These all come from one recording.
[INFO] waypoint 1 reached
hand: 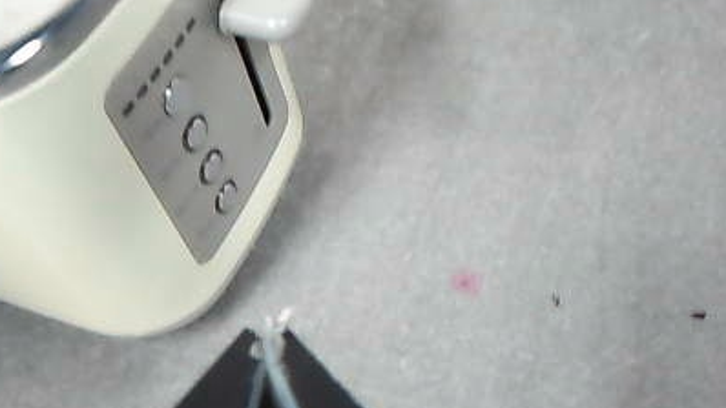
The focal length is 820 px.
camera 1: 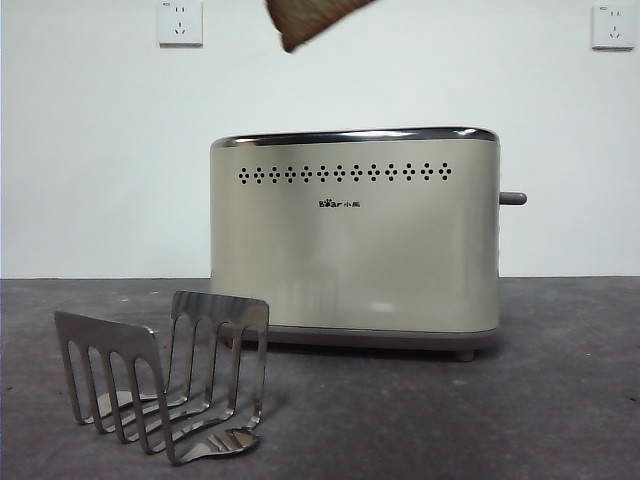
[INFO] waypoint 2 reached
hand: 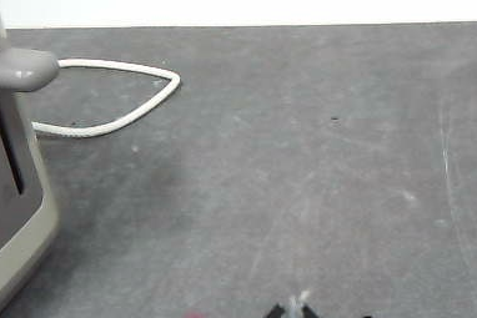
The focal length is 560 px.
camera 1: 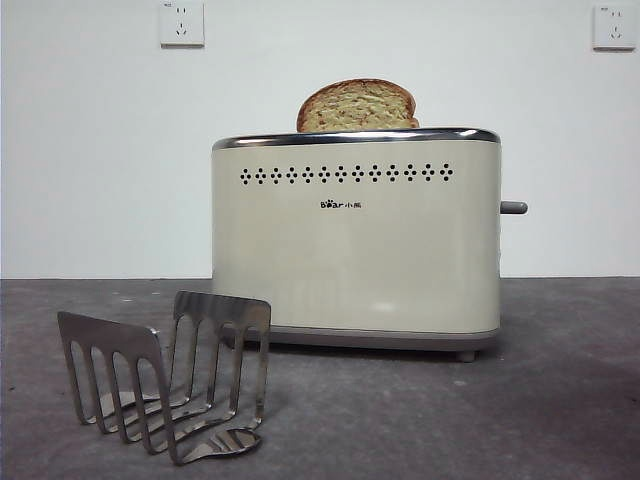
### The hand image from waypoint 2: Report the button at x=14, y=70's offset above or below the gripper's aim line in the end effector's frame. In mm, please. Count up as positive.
+39

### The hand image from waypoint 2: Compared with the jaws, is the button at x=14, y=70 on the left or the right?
left

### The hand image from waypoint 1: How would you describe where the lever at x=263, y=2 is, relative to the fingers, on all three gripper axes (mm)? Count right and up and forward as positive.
(-5, +29, +168)

